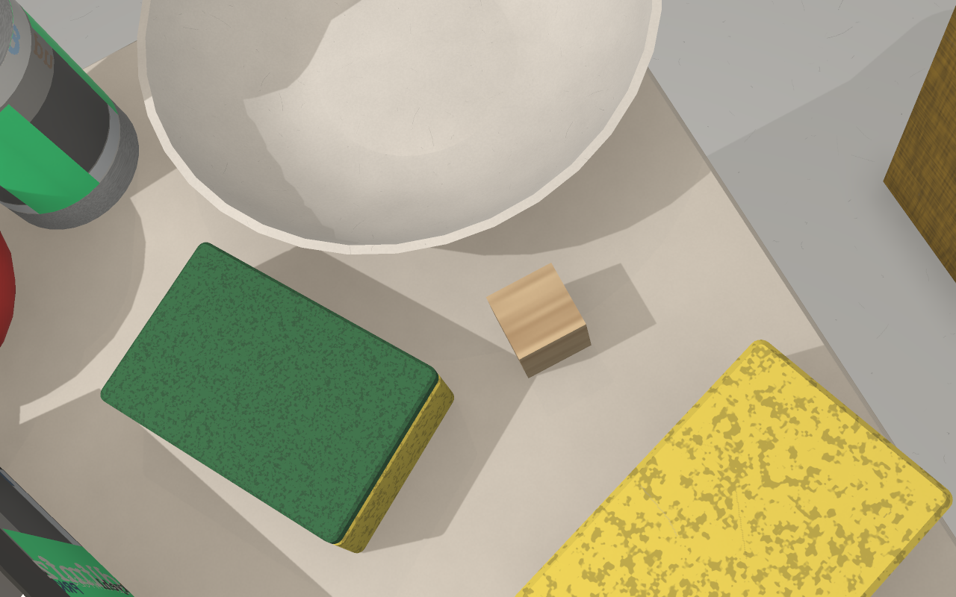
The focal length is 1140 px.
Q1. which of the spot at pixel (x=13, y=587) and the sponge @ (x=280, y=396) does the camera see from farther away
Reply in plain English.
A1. Checking the spot at pixel (x=13, y=587) against the sponge @ (x=280, y=396), the farther from the camera turns out to be the sponge @ (x=280, y=396).

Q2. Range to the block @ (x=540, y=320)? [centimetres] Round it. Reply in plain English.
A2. The block @ (x=540, y=320) appears at a camera distance of 35 cm.

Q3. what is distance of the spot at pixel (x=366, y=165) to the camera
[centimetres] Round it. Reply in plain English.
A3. The photo places the spot at pixel (x=366, y=165) at a depth of 40 cm.

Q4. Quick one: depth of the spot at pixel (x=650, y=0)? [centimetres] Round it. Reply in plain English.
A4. The range from the camera to the spot at pixel (x=650, y=0) is 36 cm.

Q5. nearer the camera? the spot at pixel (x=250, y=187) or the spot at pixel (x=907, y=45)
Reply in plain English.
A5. Of the spot at pixel (x=250, y=187) and the spot at pixel (x=907, y=45), the one in front from the camera's view is the spot at pixel (x=250, y=187).

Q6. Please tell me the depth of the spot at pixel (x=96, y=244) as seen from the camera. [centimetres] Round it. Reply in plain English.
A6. Looking through the camera, the spot at pixel (x=96, y=244) is about 41 cm away.

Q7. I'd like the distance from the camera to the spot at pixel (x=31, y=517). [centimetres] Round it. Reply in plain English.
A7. The photo places the spot at pixel (x=31, y=517) at a depth of 36 cm.

